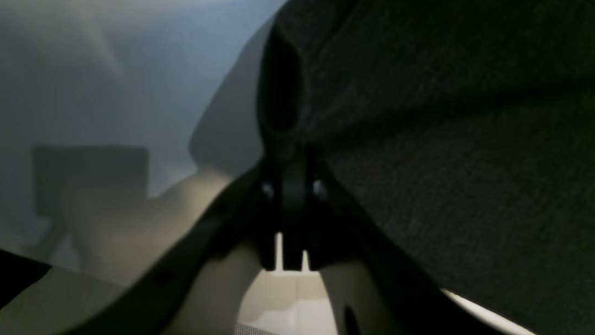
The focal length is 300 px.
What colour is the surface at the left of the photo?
The surface is a pale grey.
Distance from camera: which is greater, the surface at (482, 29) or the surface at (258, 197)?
the surface at (482, 29)
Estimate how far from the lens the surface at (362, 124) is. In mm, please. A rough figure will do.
approximately 131 millimetres
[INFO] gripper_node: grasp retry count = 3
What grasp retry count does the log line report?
The log line reports a grasp retry count of 3.
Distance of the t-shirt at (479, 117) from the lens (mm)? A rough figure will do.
approximately 135 millimetres
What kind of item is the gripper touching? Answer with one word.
Fabric
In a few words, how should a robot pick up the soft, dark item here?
Pinch an edge and lift gently.
